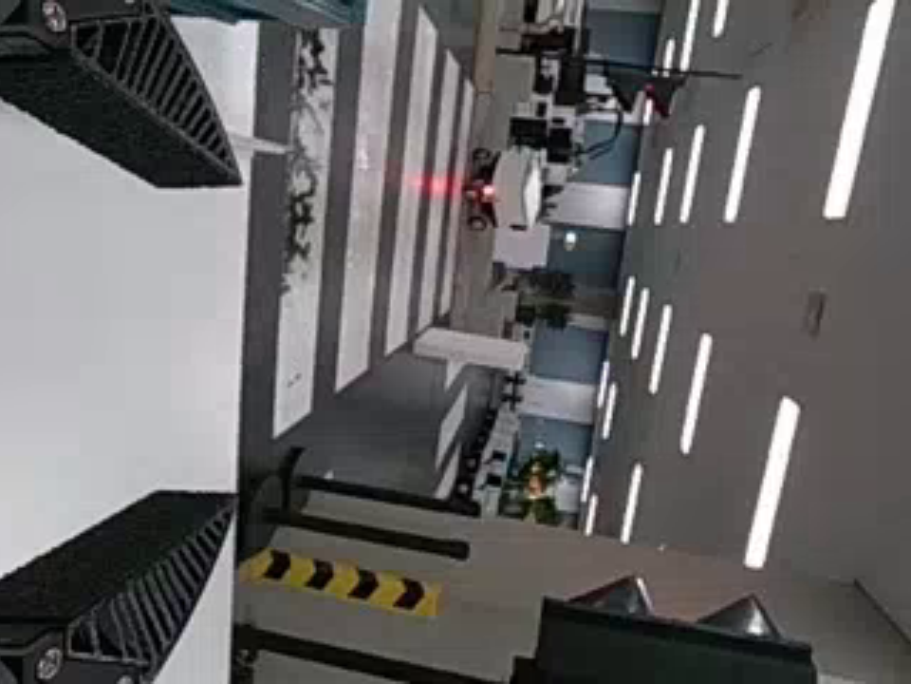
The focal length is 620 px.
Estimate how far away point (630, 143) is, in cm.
1366.7
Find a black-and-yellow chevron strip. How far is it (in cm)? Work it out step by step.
Location: (382, 591)
Endpoints: (247, 562), (437, 601)
Apparent span = √((437 - 247)² + (601 - 562)²) = 194 px
Real span ≈ 79.4 cm
Depth = focal length · real span / apparent span = 620 · 79.4 / 194 = 253.8 cm
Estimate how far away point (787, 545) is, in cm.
369.6
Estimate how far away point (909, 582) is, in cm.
251.7
